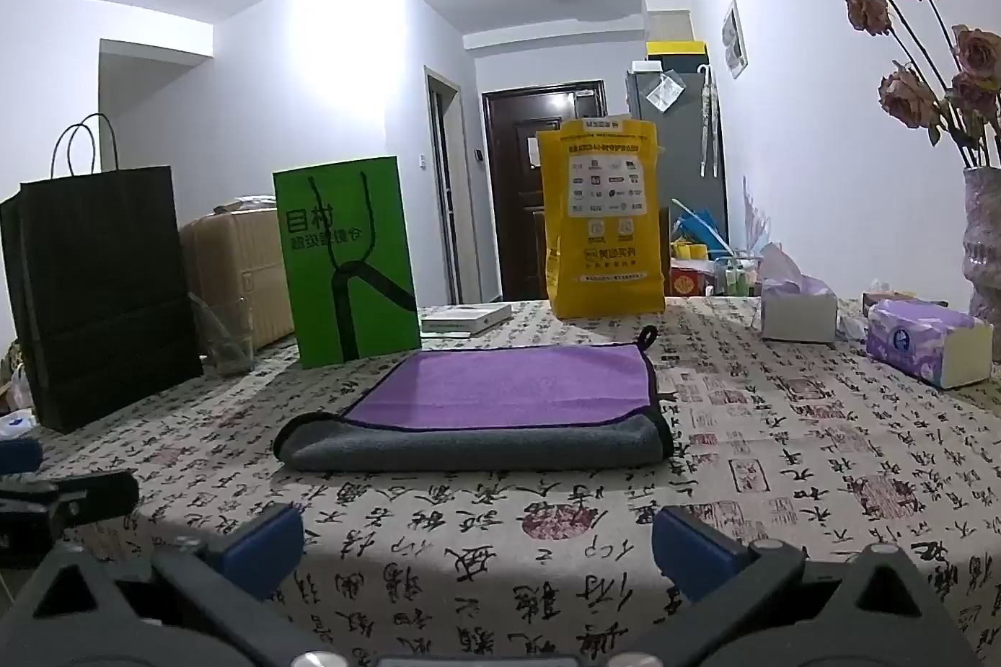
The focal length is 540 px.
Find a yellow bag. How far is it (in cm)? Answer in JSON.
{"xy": [600, 190], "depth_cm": 74.7}
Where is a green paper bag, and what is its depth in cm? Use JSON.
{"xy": [340, 213], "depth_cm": 67.1}
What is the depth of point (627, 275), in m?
0.80
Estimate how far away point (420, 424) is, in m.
0.47
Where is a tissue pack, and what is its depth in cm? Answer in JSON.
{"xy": [940, 346], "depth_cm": 38.4}
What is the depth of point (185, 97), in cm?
315.2
